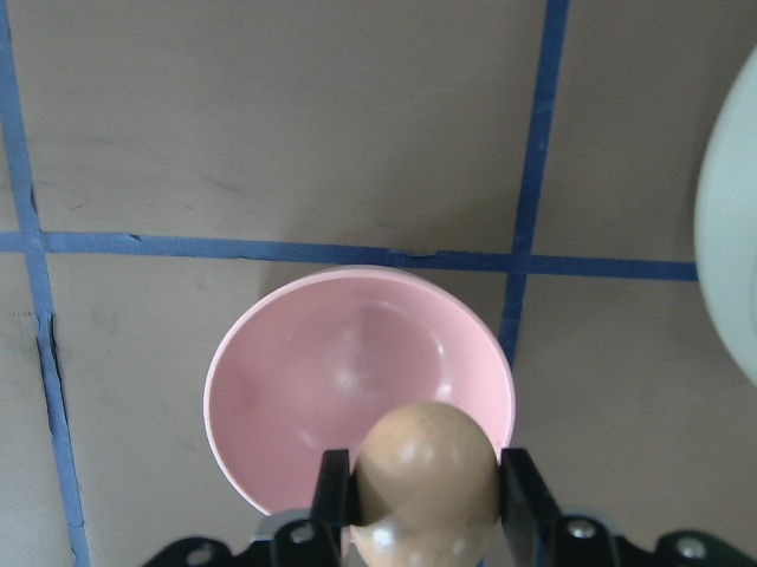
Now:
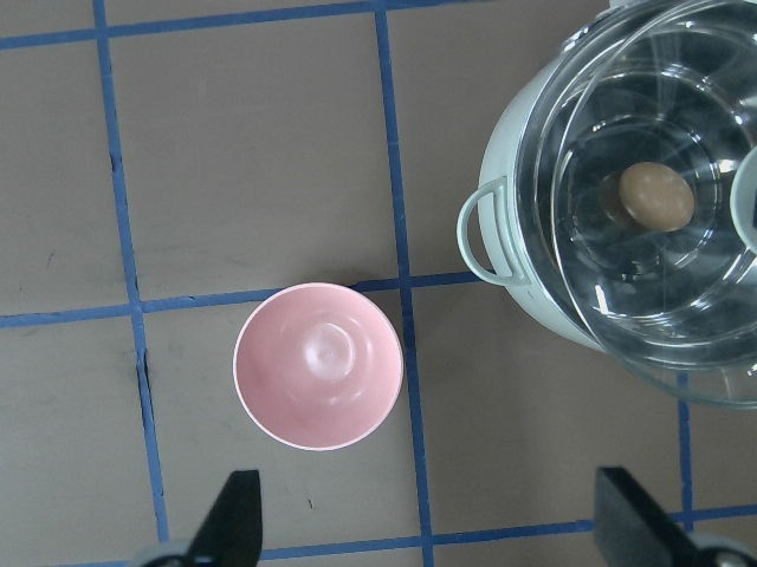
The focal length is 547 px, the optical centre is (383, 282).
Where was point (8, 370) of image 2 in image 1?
out of view
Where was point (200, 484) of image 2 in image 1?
[141, 519]
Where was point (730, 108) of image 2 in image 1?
out of view
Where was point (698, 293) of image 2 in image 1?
out of view
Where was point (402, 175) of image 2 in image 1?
[561, 63]
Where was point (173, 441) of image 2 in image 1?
[99, 456]
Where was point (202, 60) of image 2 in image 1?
out of view
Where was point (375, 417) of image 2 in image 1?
hidden
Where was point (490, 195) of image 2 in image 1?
out of view
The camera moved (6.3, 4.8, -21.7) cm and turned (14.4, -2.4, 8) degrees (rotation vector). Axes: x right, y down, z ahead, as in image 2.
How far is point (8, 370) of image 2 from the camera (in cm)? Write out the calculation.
Match in image 1: out of view, so can't triangulate
Depth ~ 48.7 cm
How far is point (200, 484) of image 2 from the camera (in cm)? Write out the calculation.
Match in image 1: (141, 519)
Lens distortion: small
Corrected for the turn = (141, 519) rotated by (-14.4, 2.4, -8) degrees = (181, 737)
Parallax in y = 737 - 484 = 253 px
Pixels from centre = 737 - 282 = 455 px
Depth = (focal length * move down - pixels from centre * move ahead) / parallax = (547 * 4.8 - 455 * (-21.7)) / 253 = (2625.6 - (-9873.5)) / 253 = 12499.1 / 253 = 49.4 cm
